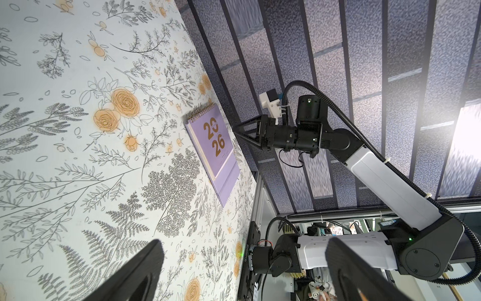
<question>fingertips to the lavender calendar @ [206, 127], forward component along the approach axis only?</question>
<answer>319mm</answer>
